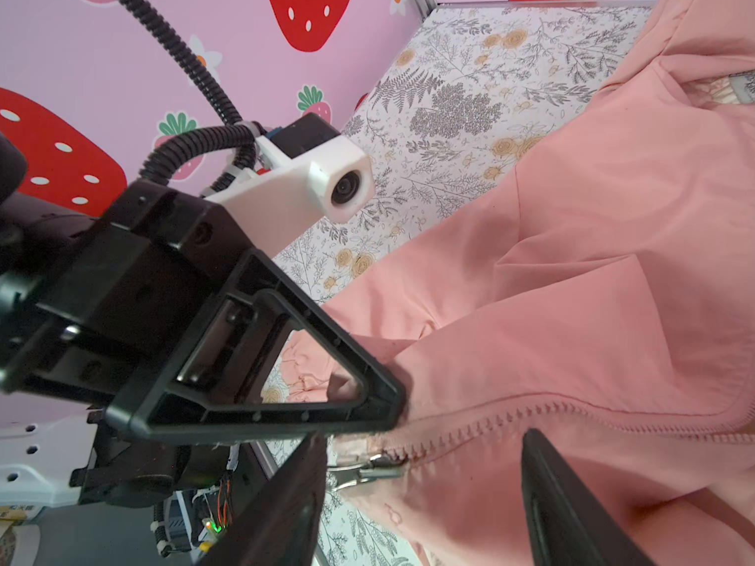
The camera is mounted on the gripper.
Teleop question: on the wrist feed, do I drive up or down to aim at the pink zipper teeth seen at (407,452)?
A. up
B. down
B. down
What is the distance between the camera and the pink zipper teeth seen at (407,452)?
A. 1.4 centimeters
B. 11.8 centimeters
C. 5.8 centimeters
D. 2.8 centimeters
B. 11.8 centimeters
